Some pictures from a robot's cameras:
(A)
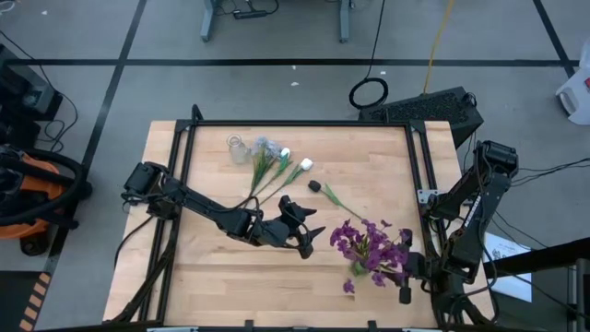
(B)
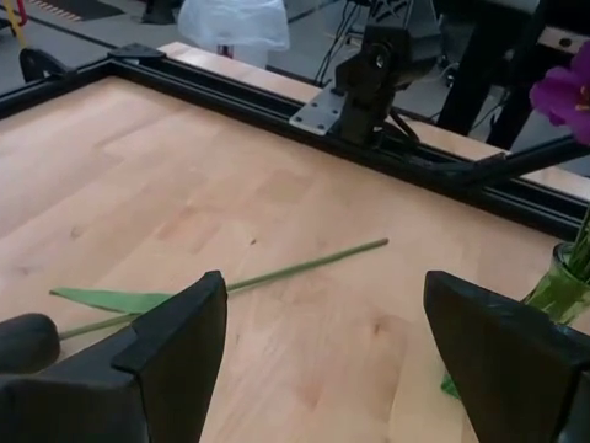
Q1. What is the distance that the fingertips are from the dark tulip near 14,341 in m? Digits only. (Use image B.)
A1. 0.212

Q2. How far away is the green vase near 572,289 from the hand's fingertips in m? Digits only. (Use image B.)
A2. 0.155

